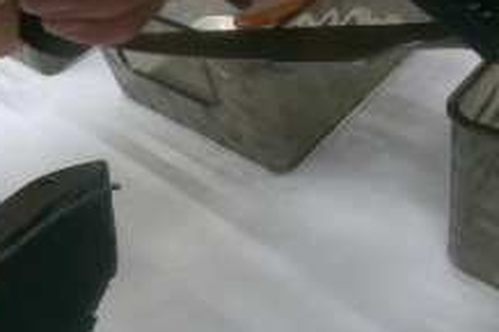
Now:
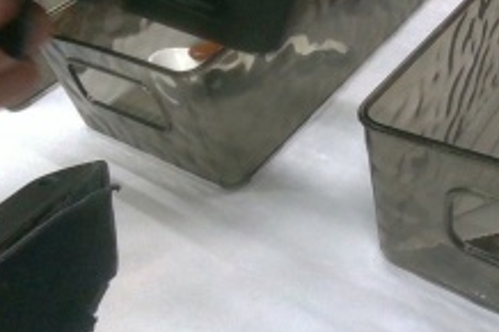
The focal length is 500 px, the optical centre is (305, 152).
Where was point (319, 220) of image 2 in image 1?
[376, 214]
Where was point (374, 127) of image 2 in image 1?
[463, 122]
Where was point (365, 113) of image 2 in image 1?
[455, 106]
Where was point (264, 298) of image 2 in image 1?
[317, 297]
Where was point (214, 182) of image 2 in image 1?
[260, 164]
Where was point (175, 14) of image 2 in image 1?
moved
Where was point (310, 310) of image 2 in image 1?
[368, 314]
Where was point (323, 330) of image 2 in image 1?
out of view
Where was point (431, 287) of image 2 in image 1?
out of view
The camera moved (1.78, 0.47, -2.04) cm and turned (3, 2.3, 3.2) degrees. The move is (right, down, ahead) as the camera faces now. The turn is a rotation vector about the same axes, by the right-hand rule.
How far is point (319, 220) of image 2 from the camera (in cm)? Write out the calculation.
Match in image 1: (376, 214)
Lens distortion: small
Corrected for the turn = (376, 214) rotated by (-3, -2.3, -3.2) degrees = (360, 237)
Disparity in x = 360 - 319 = 41 px
Pixels from centre = 360 - 305 = 55 px
Depth = (focal length * move right - pixels from centre * move ahead) / disparity = (500 * 1.78 - 55 * (-2.04)) / 41 = (890 - (-112.2)) / 41 = 1002.2 / 41 = 24.4 cm
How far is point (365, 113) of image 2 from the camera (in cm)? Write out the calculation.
Match in image 1: (455, 106)
Lens distortion: small
Corrected for the turn = (455, 106) rotated by (-3, -2.3, -3.2) degrees = (431, 125)
Disparity in x = 431 - 365 = 66 px
Pixels from centre = 431 - 305 = 126 px
Depth = (focal length * move right - pixels from centre * move ahead) / disparity = (500 * 1.78 - 126 * (-2.04)) / 66 = (890 - (-257.04)) / 66 = 1147.04 / 66 = 17.4 cm
